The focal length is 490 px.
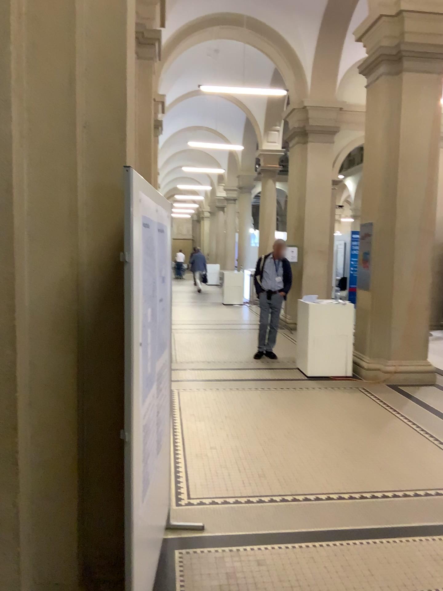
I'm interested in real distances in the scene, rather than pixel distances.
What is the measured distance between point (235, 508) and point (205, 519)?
0.24 metres

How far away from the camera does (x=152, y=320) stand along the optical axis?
223 centimetres

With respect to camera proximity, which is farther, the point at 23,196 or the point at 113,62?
the point at 113,62

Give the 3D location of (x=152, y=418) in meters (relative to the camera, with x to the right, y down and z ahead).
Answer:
(-0.32, 0.56, 2.23)

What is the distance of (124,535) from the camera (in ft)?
5.80

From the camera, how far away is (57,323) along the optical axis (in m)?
1.87

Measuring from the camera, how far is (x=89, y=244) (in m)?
2.01

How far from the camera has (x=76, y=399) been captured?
6.43 ft

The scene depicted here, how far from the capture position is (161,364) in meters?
2.44

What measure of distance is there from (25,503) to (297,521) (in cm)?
178

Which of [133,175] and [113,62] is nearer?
[133,175]

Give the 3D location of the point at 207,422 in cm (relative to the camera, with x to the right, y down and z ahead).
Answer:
(-14, 123, 468)

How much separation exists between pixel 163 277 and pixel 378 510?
2130 mm

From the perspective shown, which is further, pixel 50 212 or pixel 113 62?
pixel 113 62

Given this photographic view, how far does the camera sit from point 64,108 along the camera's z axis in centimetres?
182

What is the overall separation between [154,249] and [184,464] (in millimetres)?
2217

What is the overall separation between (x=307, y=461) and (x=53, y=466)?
245 cm

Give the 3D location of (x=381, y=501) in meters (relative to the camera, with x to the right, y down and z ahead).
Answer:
(1.06, 1.39, 3.30)

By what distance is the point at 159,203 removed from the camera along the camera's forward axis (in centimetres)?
216

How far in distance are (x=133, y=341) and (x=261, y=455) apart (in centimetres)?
256

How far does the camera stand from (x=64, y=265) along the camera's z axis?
1859 mm
